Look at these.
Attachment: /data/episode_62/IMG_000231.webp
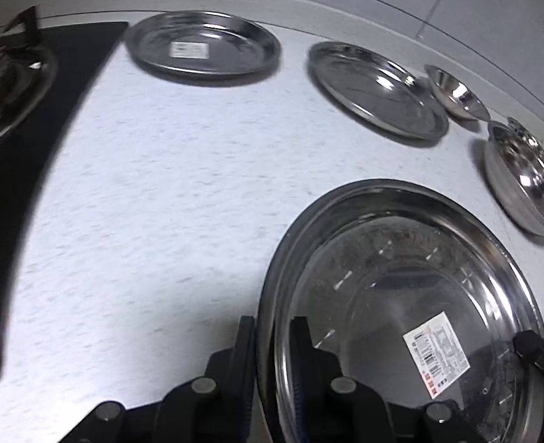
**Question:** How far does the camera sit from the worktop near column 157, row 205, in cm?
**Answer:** 18 centimetres

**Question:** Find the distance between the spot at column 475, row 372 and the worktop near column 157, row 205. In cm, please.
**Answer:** 21 centimetres

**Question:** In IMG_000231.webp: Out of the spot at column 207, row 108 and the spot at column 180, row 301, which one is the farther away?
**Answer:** the spot at column 207, row 108

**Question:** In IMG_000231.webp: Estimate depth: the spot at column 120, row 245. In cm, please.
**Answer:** 16 centimetres

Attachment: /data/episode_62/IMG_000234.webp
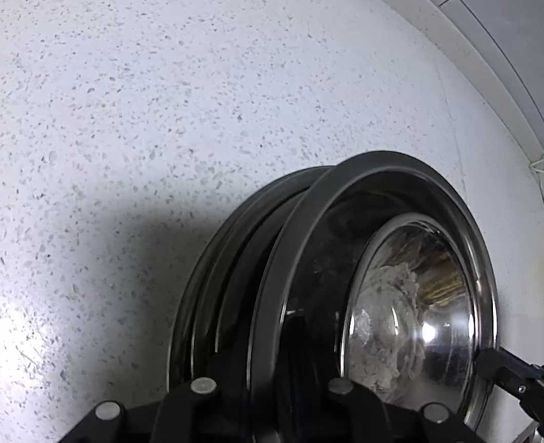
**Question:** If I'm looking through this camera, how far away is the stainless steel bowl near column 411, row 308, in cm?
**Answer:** 17 centimetres

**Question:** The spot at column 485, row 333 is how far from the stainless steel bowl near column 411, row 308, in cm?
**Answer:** 6 centimetres

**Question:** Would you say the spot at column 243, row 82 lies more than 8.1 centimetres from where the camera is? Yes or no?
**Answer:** yes

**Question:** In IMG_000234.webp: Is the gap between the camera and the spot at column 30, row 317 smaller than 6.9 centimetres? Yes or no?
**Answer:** no

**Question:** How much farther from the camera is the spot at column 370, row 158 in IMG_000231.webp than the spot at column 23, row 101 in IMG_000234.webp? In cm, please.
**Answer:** 15 centimetres

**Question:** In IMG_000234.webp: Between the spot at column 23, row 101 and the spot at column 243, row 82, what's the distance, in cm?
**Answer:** 12 centimetres

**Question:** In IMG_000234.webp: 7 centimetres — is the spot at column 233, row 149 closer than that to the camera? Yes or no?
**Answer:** no

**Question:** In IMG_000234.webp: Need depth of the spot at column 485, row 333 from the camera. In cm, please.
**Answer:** 16 centimetres

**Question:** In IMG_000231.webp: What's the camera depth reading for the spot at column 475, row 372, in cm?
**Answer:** 14 centimetres

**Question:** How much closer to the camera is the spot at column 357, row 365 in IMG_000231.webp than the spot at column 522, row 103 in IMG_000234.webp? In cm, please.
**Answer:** 32 centimetres

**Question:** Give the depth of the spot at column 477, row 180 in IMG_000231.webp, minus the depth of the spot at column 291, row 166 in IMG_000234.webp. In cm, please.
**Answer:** 13 centimetres

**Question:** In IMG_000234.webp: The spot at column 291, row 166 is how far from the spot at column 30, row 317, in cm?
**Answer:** 15 centimetres

